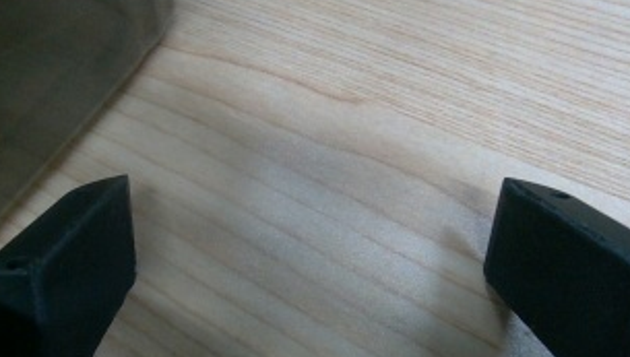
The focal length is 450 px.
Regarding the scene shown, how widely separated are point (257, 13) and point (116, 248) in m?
0.089

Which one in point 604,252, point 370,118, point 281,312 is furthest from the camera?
point 370,118

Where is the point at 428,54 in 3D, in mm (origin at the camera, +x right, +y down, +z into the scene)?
(33, -36, 136)

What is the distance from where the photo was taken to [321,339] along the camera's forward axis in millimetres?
95

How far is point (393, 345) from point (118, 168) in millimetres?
77

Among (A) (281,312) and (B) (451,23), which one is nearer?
(A) (281,312)

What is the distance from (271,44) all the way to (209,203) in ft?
0.177

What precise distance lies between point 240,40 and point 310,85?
27 mm

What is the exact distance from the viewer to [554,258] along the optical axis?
0.077m

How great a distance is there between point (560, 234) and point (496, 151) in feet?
0.159

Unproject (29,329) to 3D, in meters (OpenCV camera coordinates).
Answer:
(-0.039, 0.021, 0.057)

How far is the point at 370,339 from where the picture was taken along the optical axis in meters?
0.096

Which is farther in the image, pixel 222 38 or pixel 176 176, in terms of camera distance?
pixel 222 38

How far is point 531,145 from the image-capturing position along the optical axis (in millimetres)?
123

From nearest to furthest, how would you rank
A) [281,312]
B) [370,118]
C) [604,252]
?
[604,252], [281,312], [370,118]

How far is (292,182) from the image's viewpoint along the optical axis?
112 millimetres

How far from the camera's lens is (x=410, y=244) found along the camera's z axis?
0.107 meters

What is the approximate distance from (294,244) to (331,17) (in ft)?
0.245

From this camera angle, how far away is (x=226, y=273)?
9.9 cm

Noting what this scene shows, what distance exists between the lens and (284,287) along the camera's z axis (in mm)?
99

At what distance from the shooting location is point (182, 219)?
4.10 inches

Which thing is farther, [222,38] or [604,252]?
[222,38]

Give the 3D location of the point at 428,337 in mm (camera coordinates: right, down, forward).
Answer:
(24, 34, 97)
